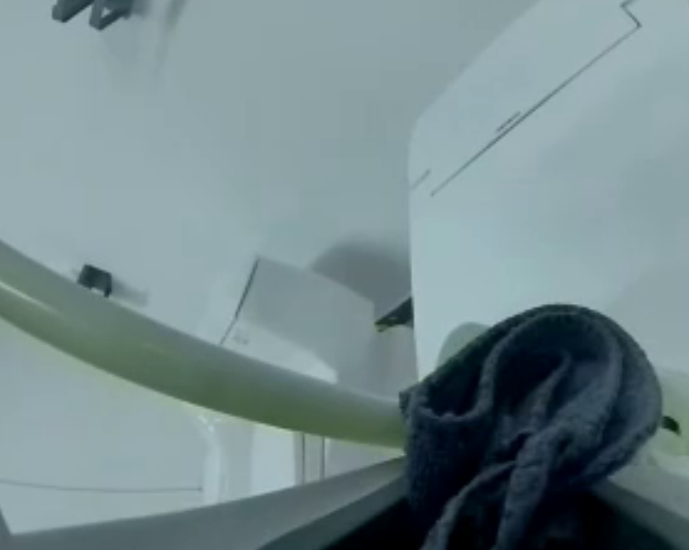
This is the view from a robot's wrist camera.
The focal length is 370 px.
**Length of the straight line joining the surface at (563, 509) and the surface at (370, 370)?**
Somewhere around 84.1 centimetres.

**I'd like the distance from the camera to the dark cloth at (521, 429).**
That's 7.7 centimetres.

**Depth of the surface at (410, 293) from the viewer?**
Approximately 124.0 centimetres.

